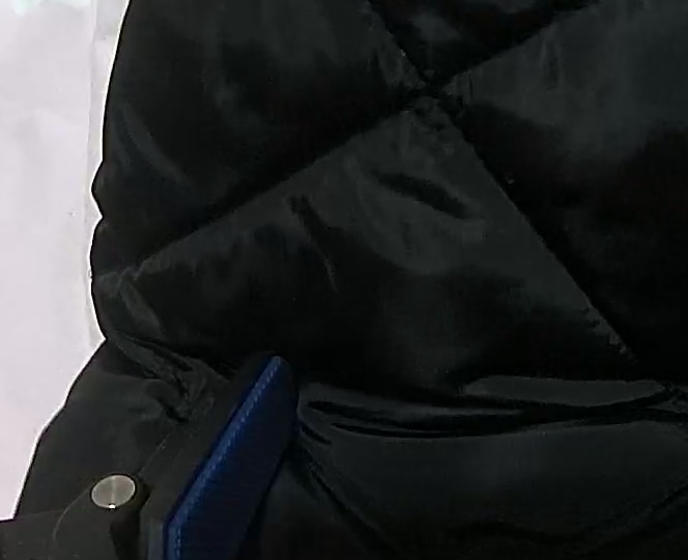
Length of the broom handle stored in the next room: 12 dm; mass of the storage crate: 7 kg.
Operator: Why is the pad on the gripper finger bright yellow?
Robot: The pad is blue, not yellow.
Operator: Which is nearer to the camera, would you say: pixel (52, 270) or pixel (324, 281)? Reply in plain English.
Robot: Weighing pixel (52, 270) against pixel (324, 281) for camera distance, the nearer is pixel (324, 281).
Operator: Looking at this photo, what's the depth of the black quilted padded jacket @ (514, 84)? Reply in plain English.
Robot: The distance from the camera to the black quilted padded jacket @ (514, 84) is 9.4 centimeters.
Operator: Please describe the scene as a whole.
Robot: A shiny, dark padded item with diagonal stitching fills most of the view. Part of a gripper with a blue pad and a round metallic fastener reaches in from the lower left. A pale surface is visible along the left edge.
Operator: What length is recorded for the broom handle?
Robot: The recorded length of the broom handle is 12 dm.
Operator: Calculate the distance from pixel (61, 19) to the black quilted padded jacket @ (514, 84). Reply in plain English.
Robot: A straight line from pixel (61, 19) to the black quilted padded jacket @ (514, 84) would be 18.9 centimeters long.
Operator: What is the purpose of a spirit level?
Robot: A spirit level is used to check whether a surface is perfectly horizontal or vertical.
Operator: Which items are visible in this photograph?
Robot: A dark quilted, padded fabric item, part of a gripper and a pale surface are visible.
